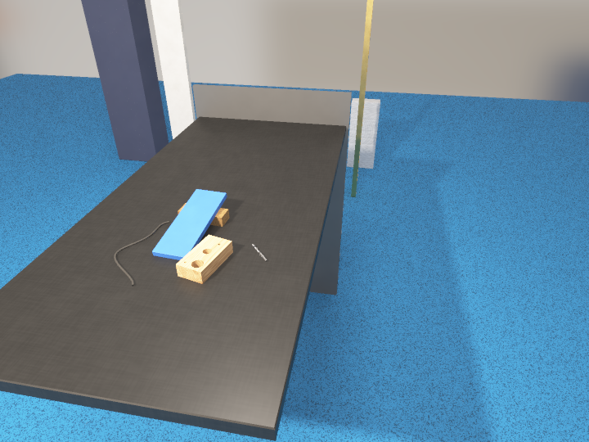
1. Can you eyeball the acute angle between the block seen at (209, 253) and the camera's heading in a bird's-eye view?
About 24°
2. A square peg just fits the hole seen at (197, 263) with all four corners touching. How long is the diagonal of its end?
About 1.0 inches
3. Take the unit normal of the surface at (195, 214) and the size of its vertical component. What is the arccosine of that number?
About 10°
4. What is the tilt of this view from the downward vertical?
About 58°
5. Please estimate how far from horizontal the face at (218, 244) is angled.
About 0°
